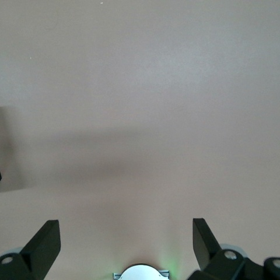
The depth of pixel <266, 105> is 25 in.
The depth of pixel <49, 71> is 25 in.
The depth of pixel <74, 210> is 28 in.
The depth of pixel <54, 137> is 26 in.
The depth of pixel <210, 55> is 24 in.
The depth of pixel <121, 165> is 27 in.
